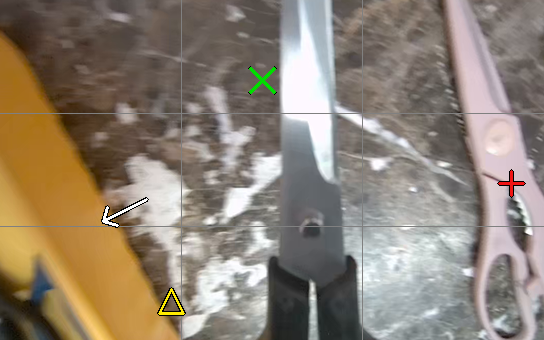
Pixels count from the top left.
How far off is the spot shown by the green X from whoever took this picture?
About 7.0 in from the camera.
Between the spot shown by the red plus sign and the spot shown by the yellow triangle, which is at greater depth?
The spot shown by the yellow triangle is the farther one.
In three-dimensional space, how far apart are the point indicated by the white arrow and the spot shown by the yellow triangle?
The distance is about 2.2 in.
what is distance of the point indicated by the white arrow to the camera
Maybe 7.3 in.
